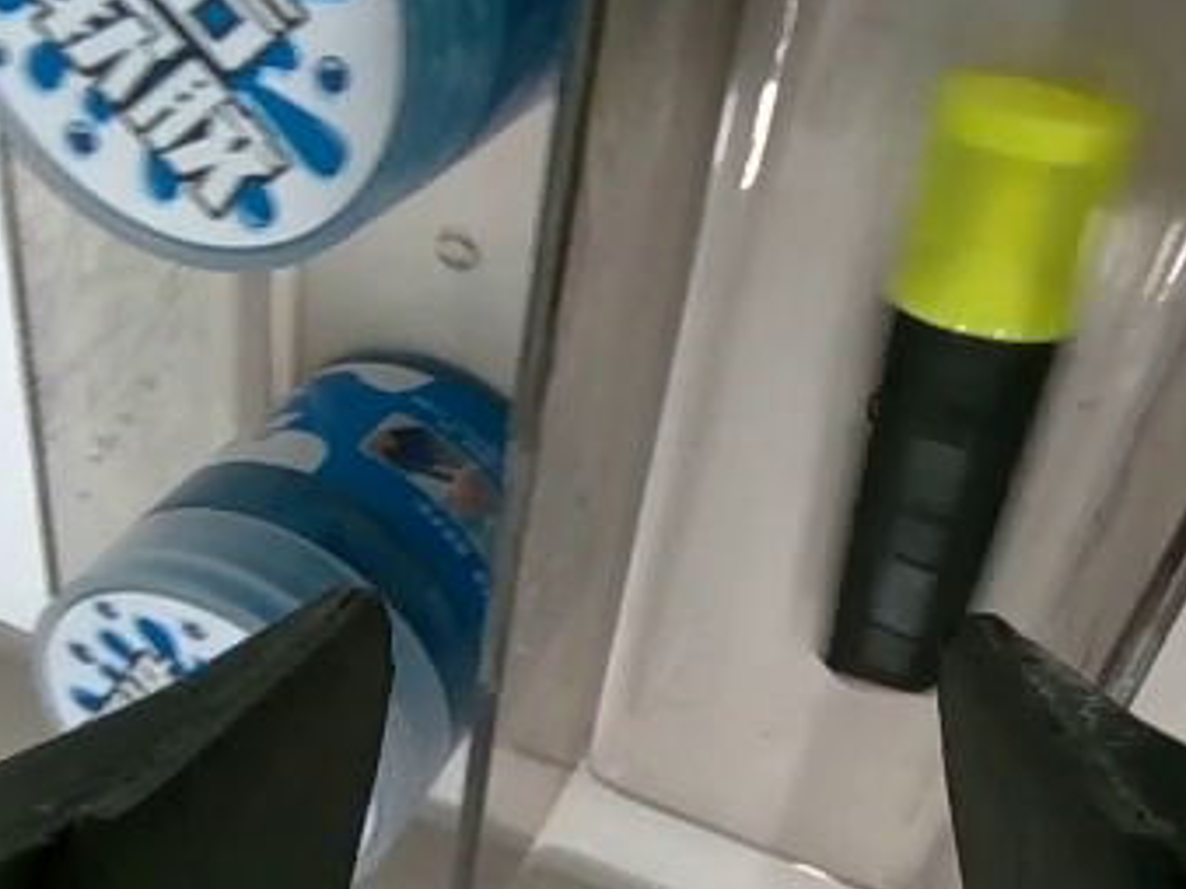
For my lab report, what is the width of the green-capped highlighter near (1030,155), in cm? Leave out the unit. 2.3
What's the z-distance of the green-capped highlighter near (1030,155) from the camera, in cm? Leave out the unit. 17.8
